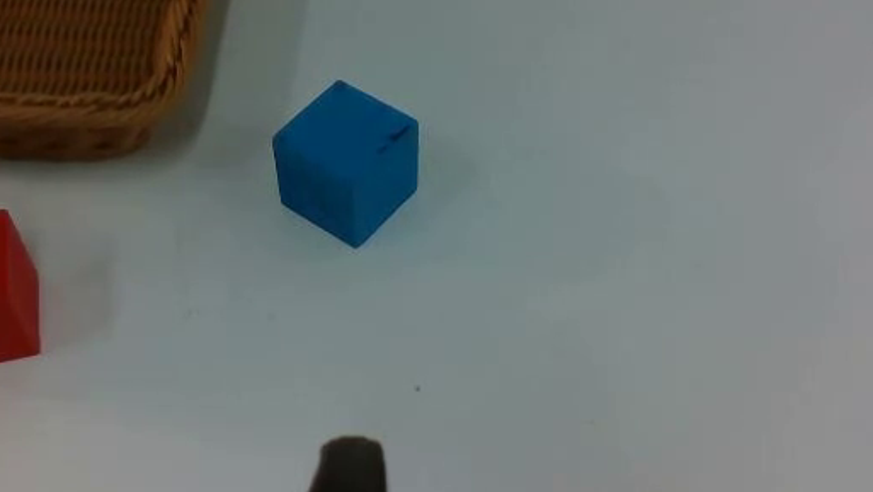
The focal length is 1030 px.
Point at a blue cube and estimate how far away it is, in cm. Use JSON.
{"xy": [348, 160], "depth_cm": 46.8}
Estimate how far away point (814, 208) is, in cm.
49.6
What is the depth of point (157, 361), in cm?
46.4
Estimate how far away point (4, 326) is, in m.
0.446
